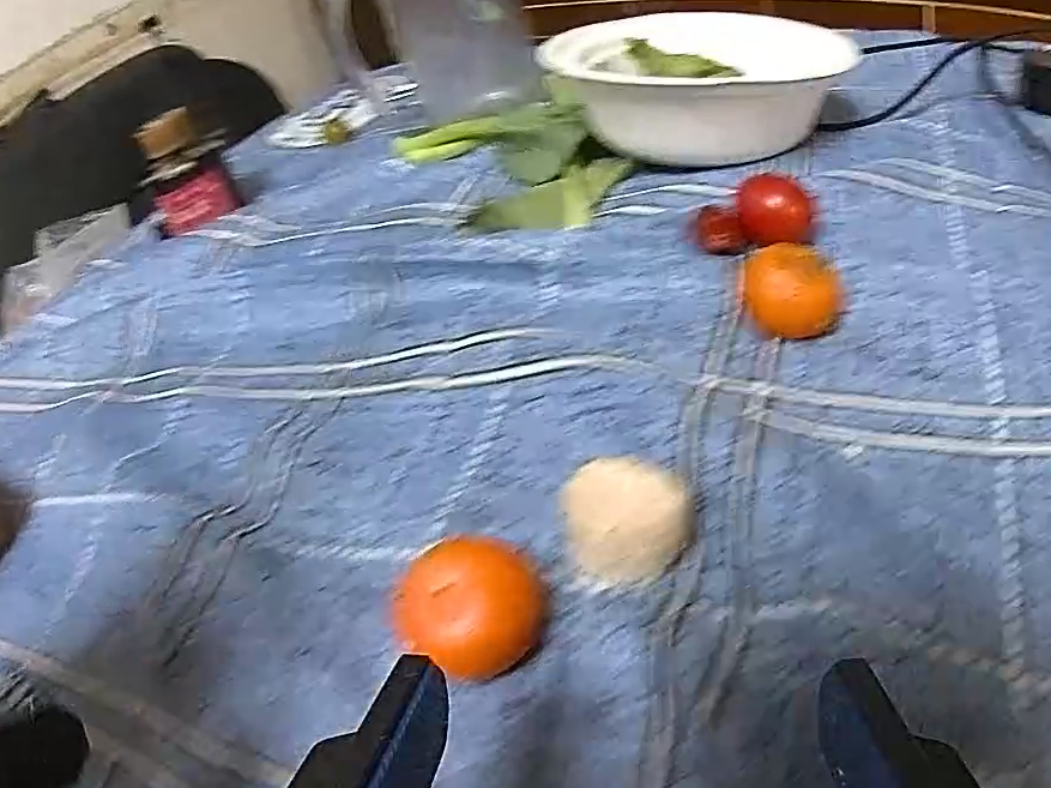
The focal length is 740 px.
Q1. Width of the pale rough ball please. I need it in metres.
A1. 0.030 m

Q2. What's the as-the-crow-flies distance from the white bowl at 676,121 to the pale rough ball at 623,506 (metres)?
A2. 0.203 m

